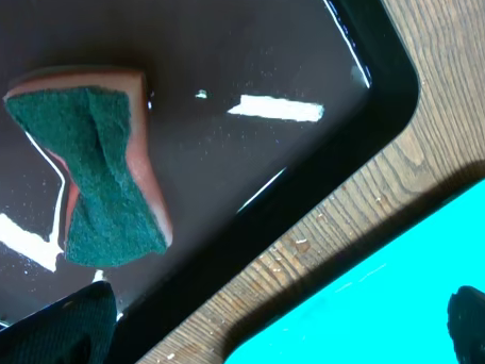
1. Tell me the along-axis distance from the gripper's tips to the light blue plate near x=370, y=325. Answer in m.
0.154
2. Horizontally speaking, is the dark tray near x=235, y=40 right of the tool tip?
no
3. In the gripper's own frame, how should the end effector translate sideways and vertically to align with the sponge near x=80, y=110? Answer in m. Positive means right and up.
(-0.083, 0.036)
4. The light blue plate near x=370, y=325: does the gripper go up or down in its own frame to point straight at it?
down
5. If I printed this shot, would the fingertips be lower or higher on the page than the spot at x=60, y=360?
higher
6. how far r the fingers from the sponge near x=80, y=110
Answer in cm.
11.3
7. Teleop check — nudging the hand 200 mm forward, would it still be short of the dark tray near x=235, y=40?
no
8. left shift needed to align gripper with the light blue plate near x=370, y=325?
no
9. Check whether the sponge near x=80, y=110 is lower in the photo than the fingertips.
no
